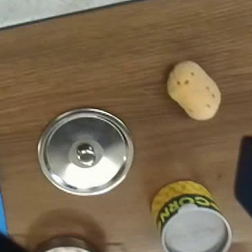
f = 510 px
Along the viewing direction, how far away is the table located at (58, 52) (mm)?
Somewhere near 506 mm.
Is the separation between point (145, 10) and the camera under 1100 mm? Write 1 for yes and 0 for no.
1
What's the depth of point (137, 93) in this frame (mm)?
I'd estimate 531 mm.
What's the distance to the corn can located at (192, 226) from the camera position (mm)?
Looks like 538 mm.
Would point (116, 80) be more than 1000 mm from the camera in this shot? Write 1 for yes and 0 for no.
0
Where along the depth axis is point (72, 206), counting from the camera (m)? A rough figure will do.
Depth: 0.57 m.
